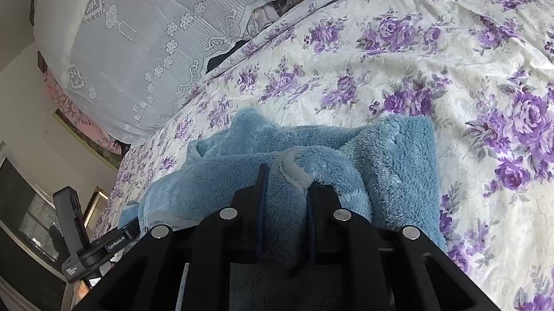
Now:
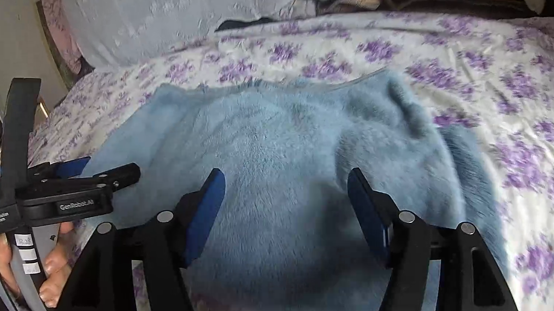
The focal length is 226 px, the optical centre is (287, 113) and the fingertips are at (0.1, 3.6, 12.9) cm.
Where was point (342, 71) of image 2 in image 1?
[298, 76]
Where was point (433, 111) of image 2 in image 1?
[384, 91]
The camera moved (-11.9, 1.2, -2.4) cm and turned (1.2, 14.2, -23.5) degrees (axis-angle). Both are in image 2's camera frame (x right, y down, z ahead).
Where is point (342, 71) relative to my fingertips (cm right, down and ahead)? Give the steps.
Same point in image 1: (298, 76)
Lens distortion: small
With the camera's turn undone = (298, 76) rotated by (-1.2, -14.2, 23.5) degrees = (256, 76)
Shift in x = 256 - 342 = -86 px
Pixels from centre = 256 - 287 = -31 px
Depth = (focal length * move right - pixels from centre * move ahead) / shift = (226 * (-11.9) - (-31) * (-2.4)) / (-86) = (-2689.4 - 74.4) / (-86) = -2763.8 / (-86) = 32.1 cm
Right of the camera ≈ 8.1 cm
Down from the camera ≈ -6.2 cm
From the fingertips = (right, down, depth) - fingertips = (8.1, -6.2, 32.1) - (0.1, 3.6, 12.9) = (8.0, -9.8, 19.2) cm
Between the fingers? no
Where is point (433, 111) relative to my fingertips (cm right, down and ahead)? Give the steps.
Same point in image 1: (384, 91)
Lens distortion: too large to triangulate
Estimated depth ≈ 20.1 cm
Right of the camera ≈ 15.2 cm
Down from the camera ≈ -0.3 cm
From the fingertips = (right, down, depth) - fingertips = (15.2, -0.3, 20.1) - (0.1, 3.6, 12.9) = (15.1, -3.9, 7.2) cm
Between the fingers? no
